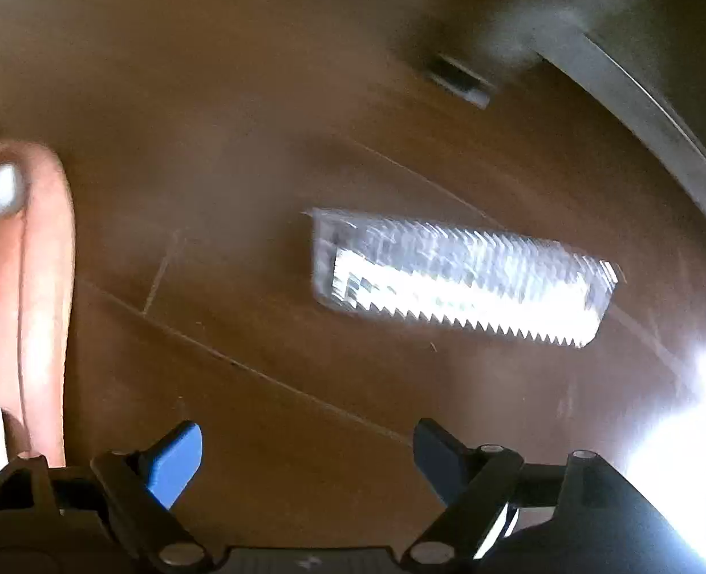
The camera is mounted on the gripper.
Is the point at (220,290) more than 10 cm from where the picture was taken? -> yes
How far from the camera would you say the point at (162,105) is (centimeters)? Round it. -> 21
need distance the point at (174,195) to the point at (489,398)
Measure in centimeters. Round it. -> 22
Is the camera more than 40 cm away from the point at (489,398)? -> no
